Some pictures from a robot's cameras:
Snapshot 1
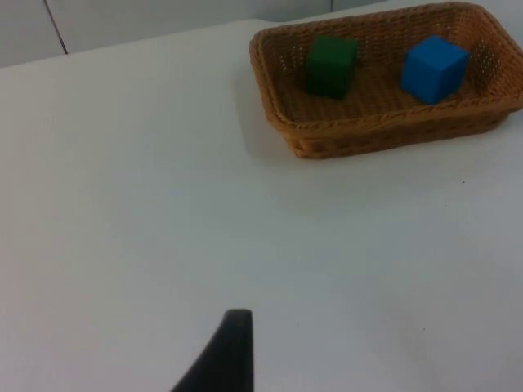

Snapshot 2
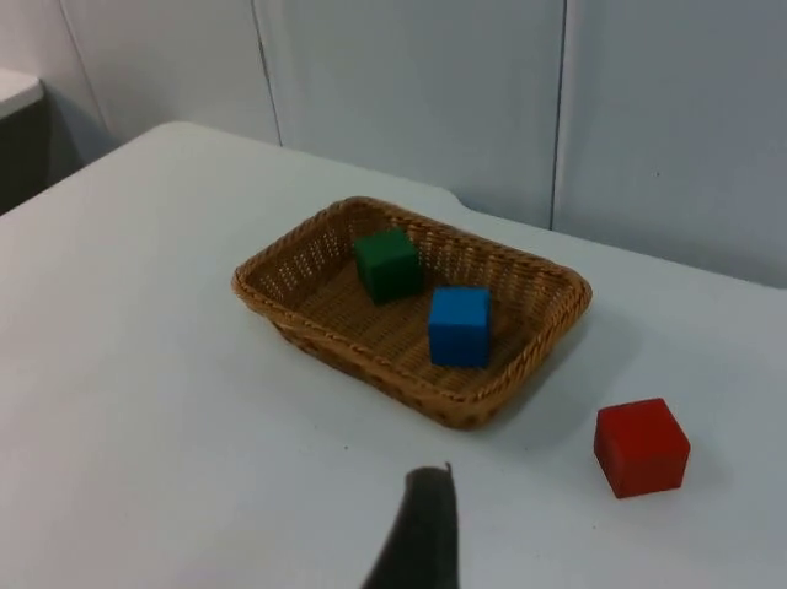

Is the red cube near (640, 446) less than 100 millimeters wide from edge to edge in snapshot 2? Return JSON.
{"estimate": true}

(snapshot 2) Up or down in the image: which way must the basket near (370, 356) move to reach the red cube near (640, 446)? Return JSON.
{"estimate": "down"}

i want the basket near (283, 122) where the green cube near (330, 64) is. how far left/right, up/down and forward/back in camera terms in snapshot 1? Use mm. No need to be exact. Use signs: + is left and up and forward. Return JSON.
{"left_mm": -56, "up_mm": 75, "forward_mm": 69}

